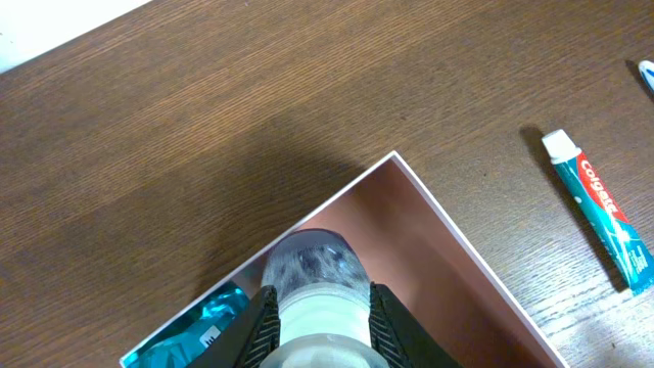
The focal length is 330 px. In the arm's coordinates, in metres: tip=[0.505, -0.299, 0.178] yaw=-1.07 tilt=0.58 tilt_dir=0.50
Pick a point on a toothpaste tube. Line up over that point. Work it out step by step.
Toothpaste tube: pixel (625, 246)
Where the gripper would land: (326, 252)
Error right in the image ≈ 0.236 m
Error up in the image ≈ 0.006 m
Image right, in the arm's axes = (cos(yaw), sin(yaw)) = (cos(-1.07), sin(-1.07)) = (0.480, -0.877)
Image up, in the arm's axes = (-sin(yaw), cos(yaw)) = (0.877, 0.480)
Move = error right × image right + error up × image up = 0.236 × (0.480, -0.877) + 0.006 × (0.877, 0.480) = (0.119, -0.204) m
Target = tip + move = (0.505, -0.299) + (0.119, -0.204) = (0.624, -0.503) m
Length of the move = √(0.119² + (-0.204)²) = 0.236 m
Lined up already (within 0.02 m)? 0.236 ≥ 0.02, so no
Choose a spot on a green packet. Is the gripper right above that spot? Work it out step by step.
Green packet: pixel (171, 349)
Where the gripper would land: (326, 252)
Error right in the image ≈ -0.084 m
Error up in the image ≈ -0.047 m
Image right, in the arm's axes = (cos(yaw), sin(yaw)) = (cos(-1.07), sin(-1.07)) = (0.480, -0.877)
Image up, in the arm's axes = (-sin(yaw), cos(yaw)) = (0.877, 0.480)
Move = error right × image right + error up × image up = -0.084 × (0.480, -0.877) + (-0.047) × (0.877, 0.480) = (-0.082, 0.051) m
Target = tip + move = (0.505, -0.299) + (-0.082, 0.051) = (0.423, -0.248) m
Length of the move = √((-0.082)² + 0.051²) = 0.097 m
Lined up (within 0.02 m)? 0.097 ≥ 0.02, so no
